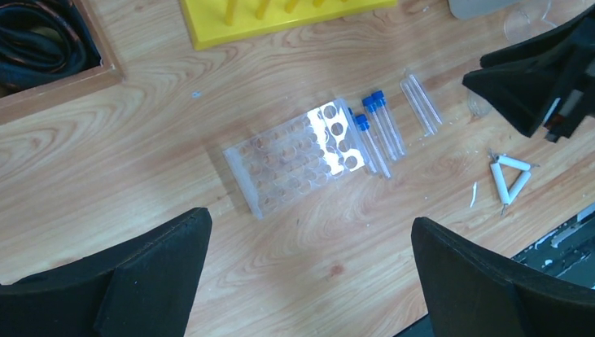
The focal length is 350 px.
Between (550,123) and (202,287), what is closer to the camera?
(550,123)

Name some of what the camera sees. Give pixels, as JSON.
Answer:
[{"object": "clear plastic tube rack", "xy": [296, 161]}]

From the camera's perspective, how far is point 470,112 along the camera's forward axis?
44.4 cm

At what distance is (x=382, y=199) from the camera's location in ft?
1.37

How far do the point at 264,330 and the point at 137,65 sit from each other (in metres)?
0.30

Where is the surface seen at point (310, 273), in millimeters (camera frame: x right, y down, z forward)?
(15, 120, 397)

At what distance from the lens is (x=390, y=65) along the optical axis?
0.41 m

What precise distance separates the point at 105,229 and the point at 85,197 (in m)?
0.04

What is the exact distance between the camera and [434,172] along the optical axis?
0.43 metres

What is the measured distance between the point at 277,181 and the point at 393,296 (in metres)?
0.21

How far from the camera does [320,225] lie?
0.40 metres

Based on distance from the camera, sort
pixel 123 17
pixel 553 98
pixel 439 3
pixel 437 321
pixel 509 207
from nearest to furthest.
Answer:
pixel 437 321
pixel 553 98
pixel 123 17
pixel 439 3
pixel 509 207

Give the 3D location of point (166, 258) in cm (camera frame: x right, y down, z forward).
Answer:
(-4.0, 2.7, 10.7)

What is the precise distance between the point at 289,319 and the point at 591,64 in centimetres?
35.4

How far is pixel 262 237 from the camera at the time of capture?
1.252ft

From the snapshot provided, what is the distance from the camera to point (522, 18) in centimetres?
45.4

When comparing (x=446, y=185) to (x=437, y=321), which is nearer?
(x=437, y=321)

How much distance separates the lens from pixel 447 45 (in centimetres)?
43.1
